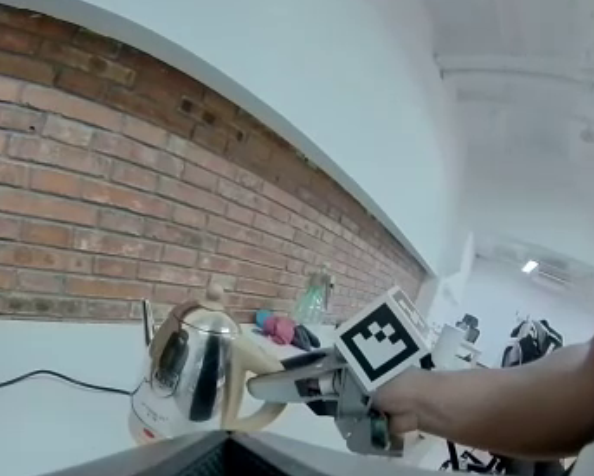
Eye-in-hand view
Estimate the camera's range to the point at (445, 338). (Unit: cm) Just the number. 148.4
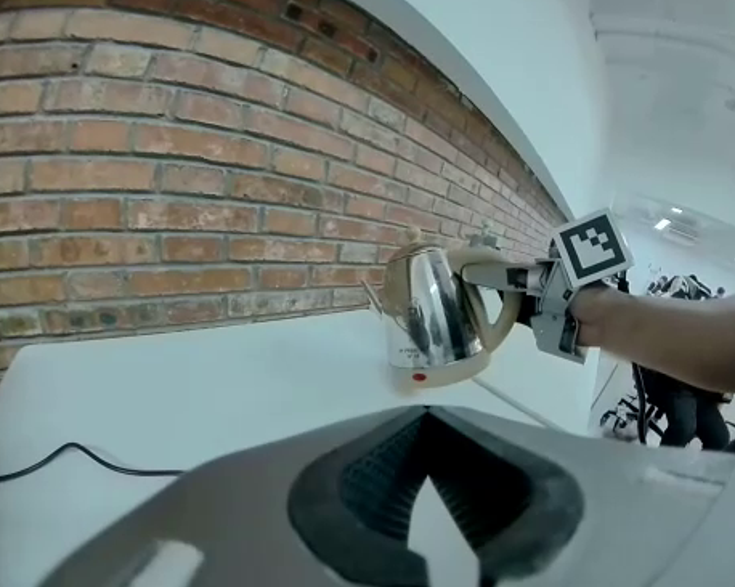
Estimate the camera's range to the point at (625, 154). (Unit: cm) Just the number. 166.7
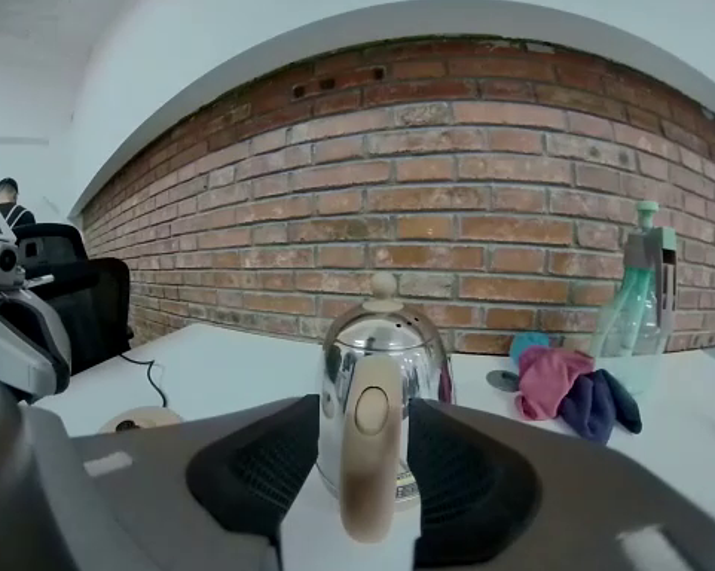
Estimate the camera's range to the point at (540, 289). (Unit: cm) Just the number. 38.0
